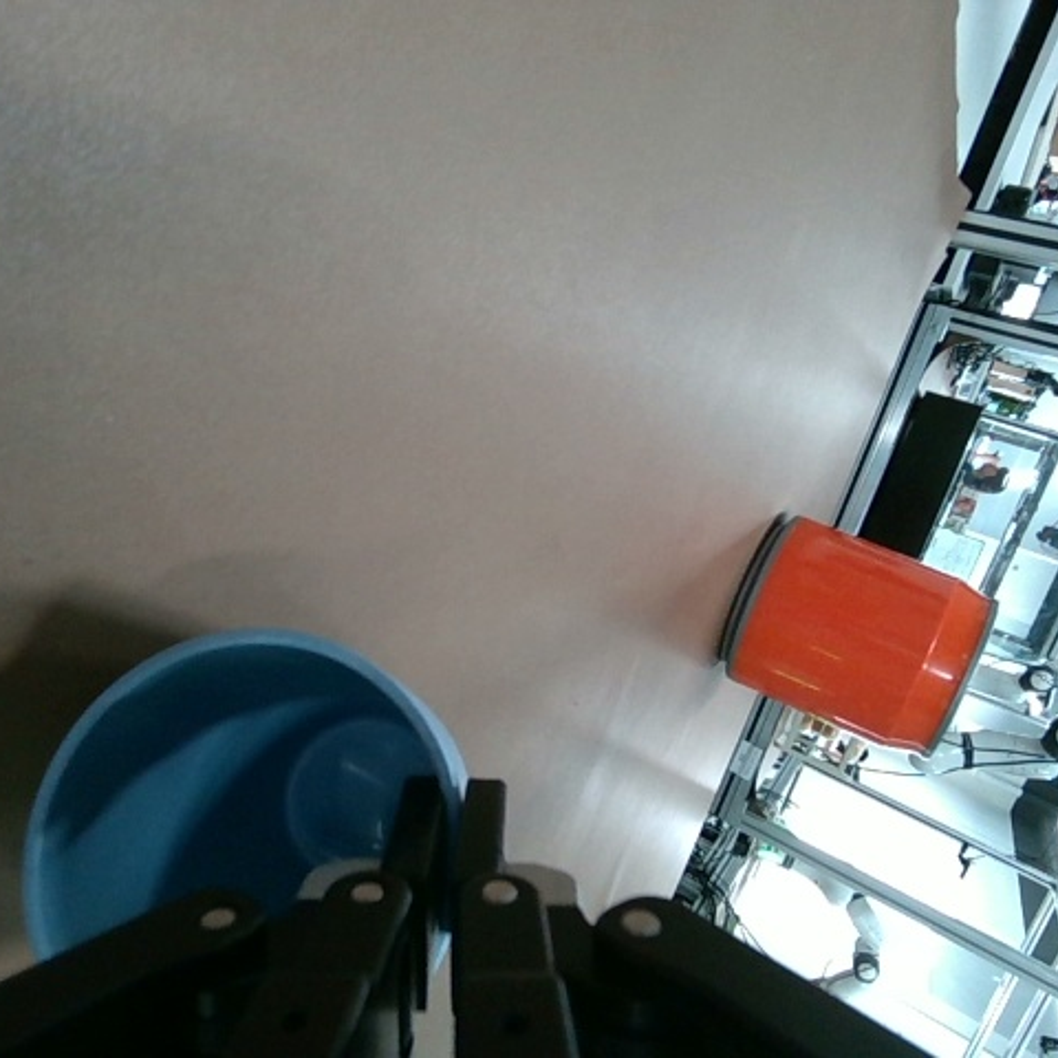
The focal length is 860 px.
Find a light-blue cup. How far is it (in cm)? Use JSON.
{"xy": [247, 759], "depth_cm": 19.6}
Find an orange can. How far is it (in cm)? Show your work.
Location: (845, 629)
Edges: (820, 716), (890, 549)
Size in the image = sqrt((890 - 820)^2 + (716 - 549)^2) = 181 px
Physical size ≈ 16.7 cm
Depth = focal length * physical size / size in the image = 860 * 16.7 / 181 = 79.3 cm
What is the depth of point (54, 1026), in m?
0.093
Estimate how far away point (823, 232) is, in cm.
56.5
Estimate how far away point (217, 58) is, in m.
0.146
